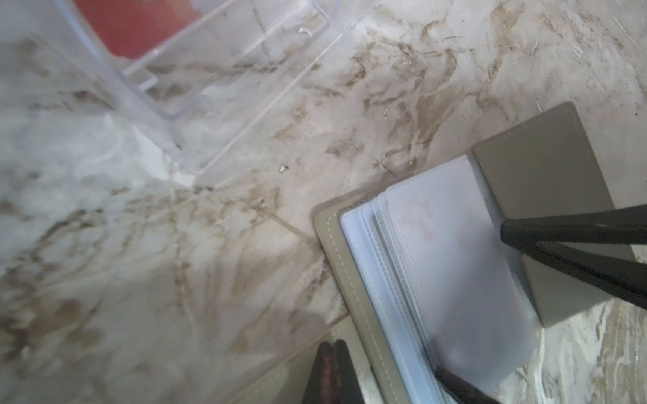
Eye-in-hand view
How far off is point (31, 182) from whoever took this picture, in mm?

79 mm

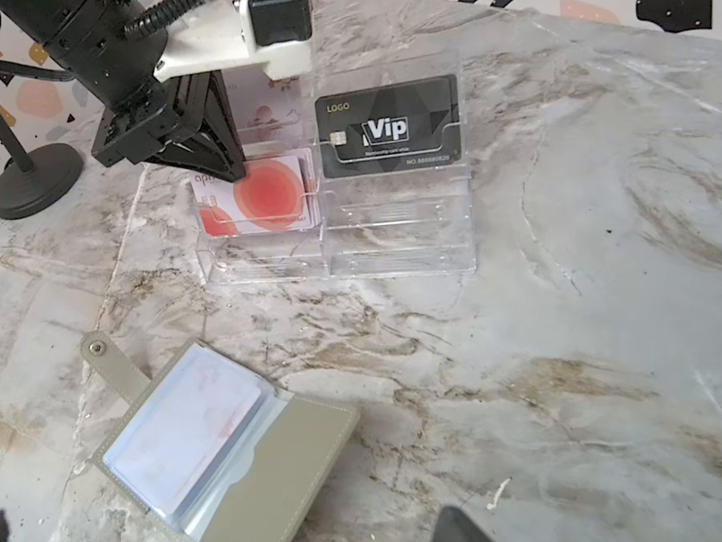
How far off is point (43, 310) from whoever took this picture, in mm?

426 mm

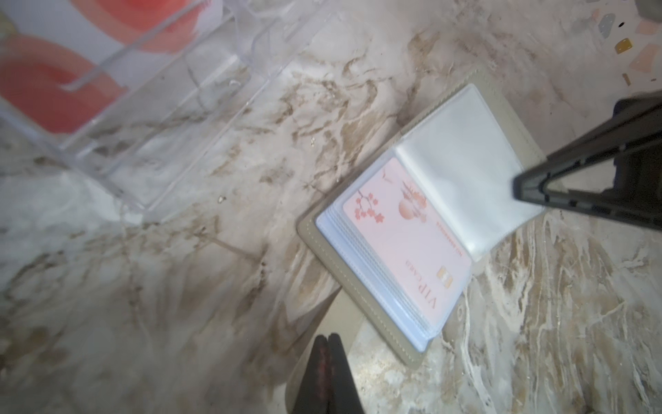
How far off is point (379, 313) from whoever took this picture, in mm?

131 mm

